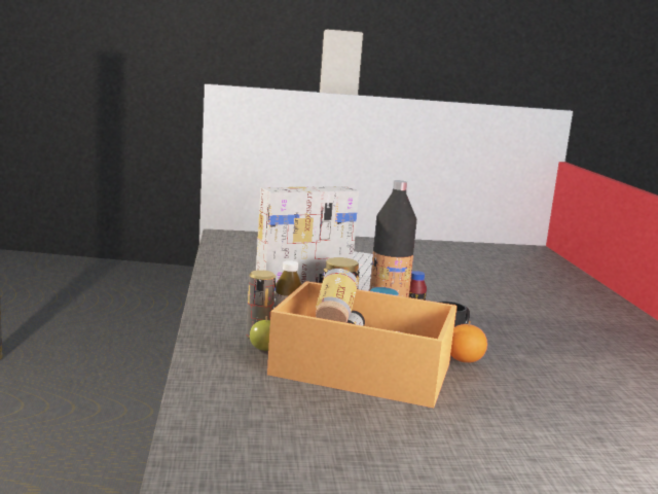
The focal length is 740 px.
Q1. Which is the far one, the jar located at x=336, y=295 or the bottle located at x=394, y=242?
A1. The bottle

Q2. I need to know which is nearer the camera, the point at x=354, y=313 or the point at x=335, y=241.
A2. The point at x=354, y=313

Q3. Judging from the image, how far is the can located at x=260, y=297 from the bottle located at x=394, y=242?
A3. Approx. 0.32 m

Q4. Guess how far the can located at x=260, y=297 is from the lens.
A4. Approx. 1.45 m

